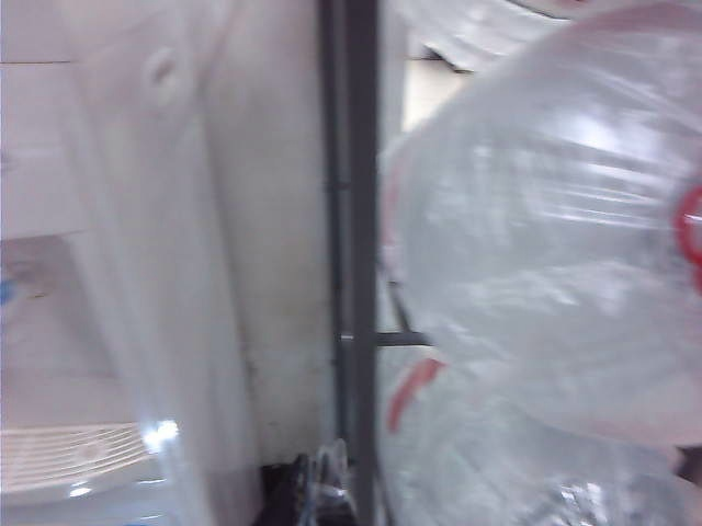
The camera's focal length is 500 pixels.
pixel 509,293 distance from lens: 23.0 cm
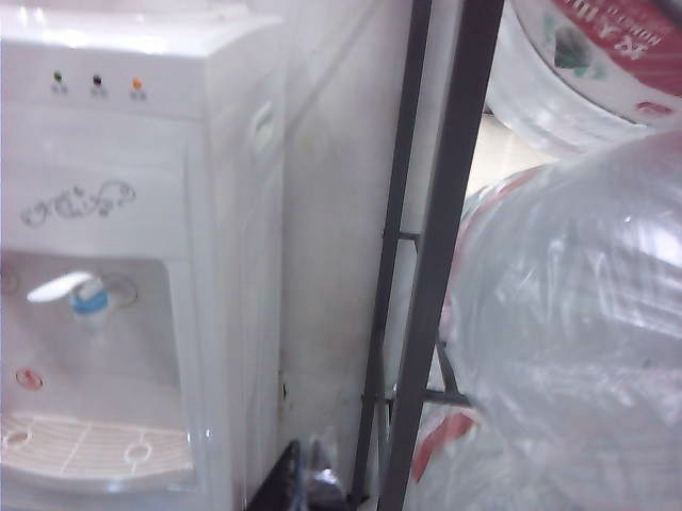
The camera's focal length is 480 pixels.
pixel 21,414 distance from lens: 50.7 cm
